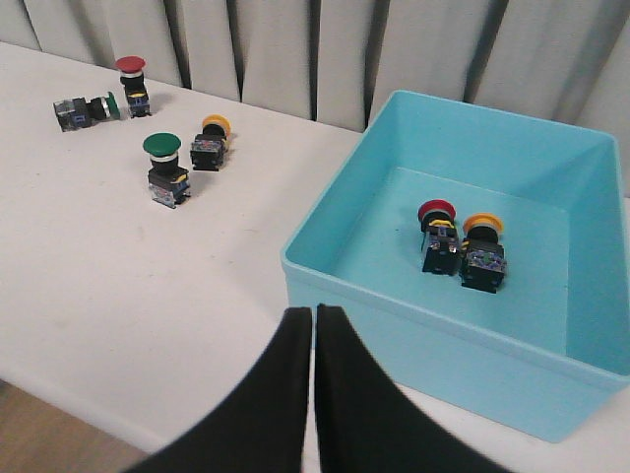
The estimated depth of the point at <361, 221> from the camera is 0.535 m.
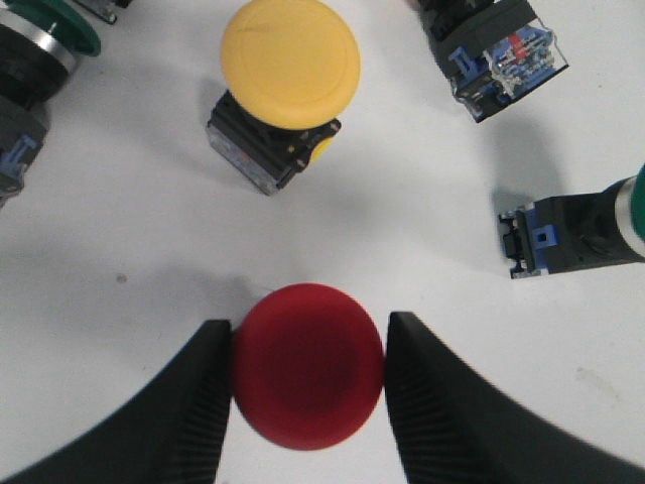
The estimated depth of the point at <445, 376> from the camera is 0.087 m.
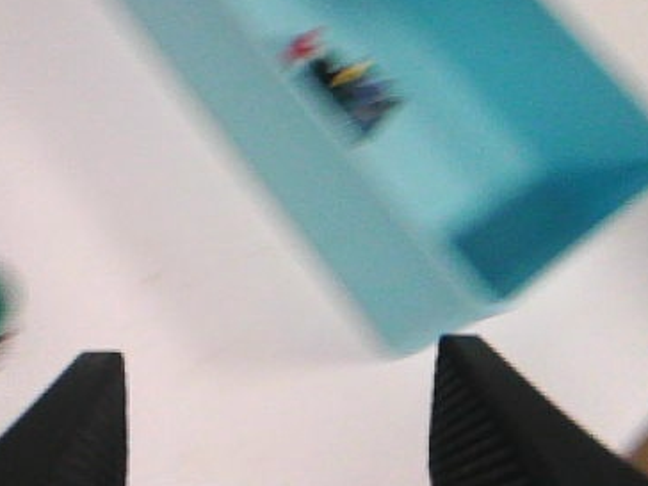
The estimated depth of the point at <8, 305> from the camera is 0.356 m.
